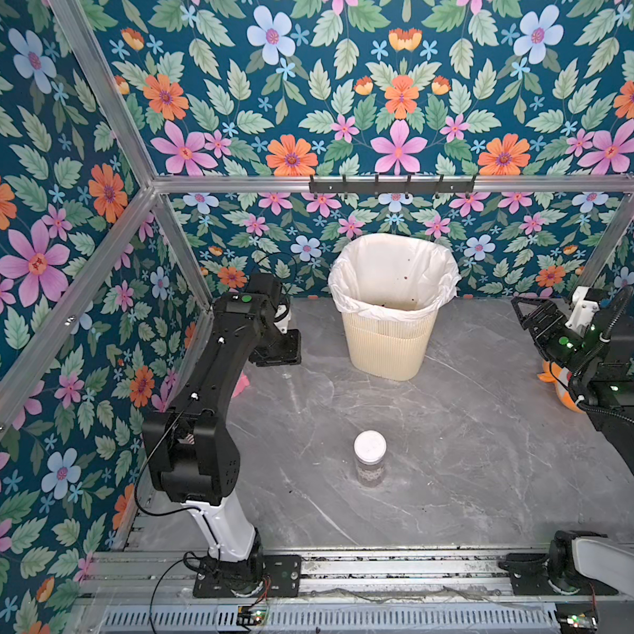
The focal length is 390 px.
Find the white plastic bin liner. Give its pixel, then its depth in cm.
(385, 276), 98.7 cm
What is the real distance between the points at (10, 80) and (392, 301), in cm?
81.2
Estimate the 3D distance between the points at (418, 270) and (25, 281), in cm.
76.9
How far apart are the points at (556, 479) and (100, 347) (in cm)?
102.5
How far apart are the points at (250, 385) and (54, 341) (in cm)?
44.4
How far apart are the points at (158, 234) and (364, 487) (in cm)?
82.6
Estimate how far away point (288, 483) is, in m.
0.872
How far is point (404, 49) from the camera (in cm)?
74.3
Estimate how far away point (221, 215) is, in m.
1.029
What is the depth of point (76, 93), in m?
0.736
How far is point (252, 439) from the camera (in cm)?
93.6
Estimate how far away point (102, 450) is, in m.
0.818
